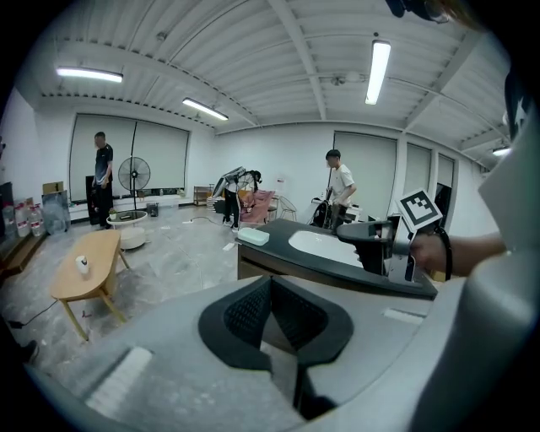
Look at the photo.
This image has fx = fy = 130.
Comparing pixel [198, 229] and pixel [358, 199], the smaller distance from the camera belongs to pixel [198, 229].
The straight-line distance between pixel [302, 176] and pixel [183, 245] is 295 cm.
The photo places pixel [299, 165] at a depth of 311 cm.
The camera is separated from pixel [195, 227] by 234 cm.
From where the picture was taken, pixel [302, 176] is about 312 cm away.
In this photo, of pixel [313, 127] and pixel [183, 245], the one closer to the camera is pixel [183, 245].
